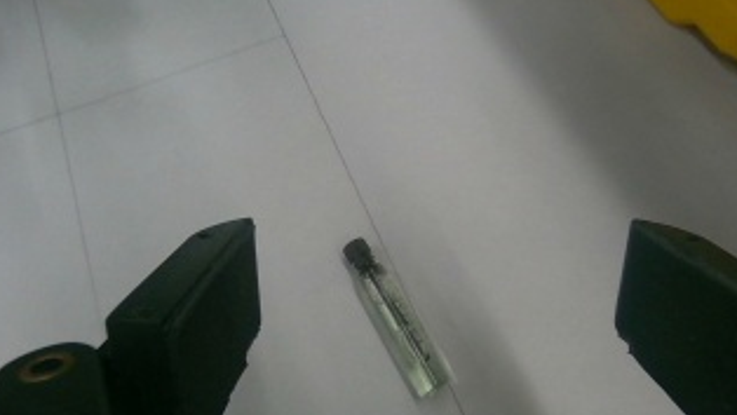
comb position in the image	can't see any comb
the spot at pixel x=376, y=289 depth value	16 cm
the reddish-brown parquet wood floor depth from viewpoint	reddish-brown parquet wood floor not visible
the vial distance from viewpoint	15 cm
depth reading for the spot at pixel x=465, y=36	21 cm
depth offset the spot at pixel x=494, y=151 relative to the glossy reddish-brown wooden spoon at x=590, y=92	no glossy reddish-brown wooden spoon in this image
